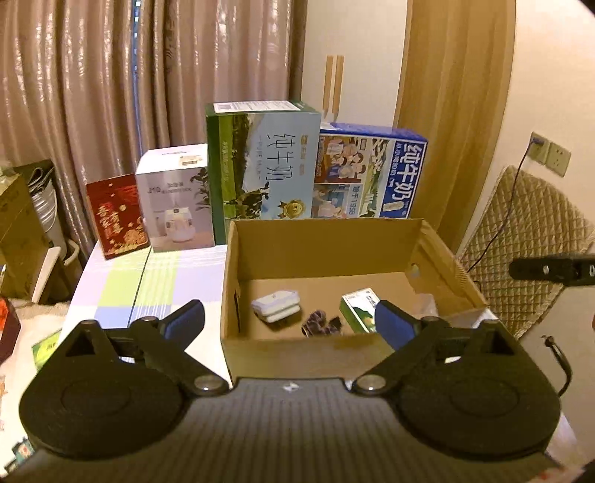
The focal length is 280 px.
What is the camera-relative position of the white plug, in centimeters, with the axes x right, y down, z forward? (-2.4, 10.1, 39.4)
